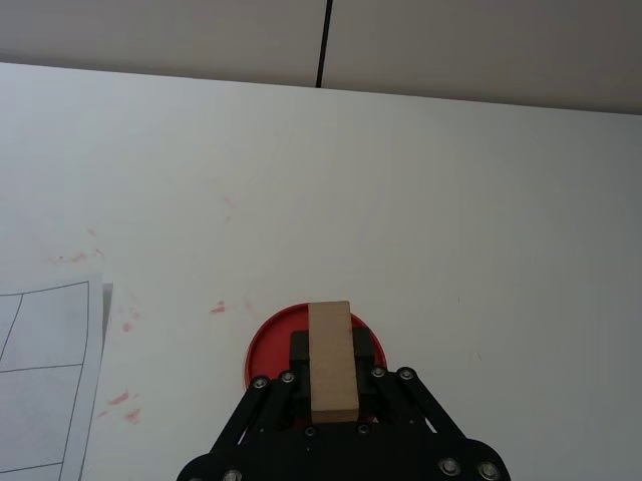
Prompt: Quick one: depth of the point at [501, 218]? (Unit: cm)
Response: 28.5 centimetres

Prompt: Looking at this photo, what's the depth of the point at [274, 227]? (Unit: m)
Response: 0.251 metres

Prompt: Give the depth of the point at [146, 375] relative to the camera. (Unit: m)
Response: 0.188 metres

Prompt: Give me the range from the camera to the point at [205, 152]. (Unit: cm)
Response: 28.0 centimetres

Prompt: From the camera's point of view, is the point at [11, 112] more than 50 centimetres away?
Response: No

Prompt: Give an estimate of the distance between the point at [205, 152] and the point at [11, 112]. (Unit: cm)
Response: 13.7 centimetres

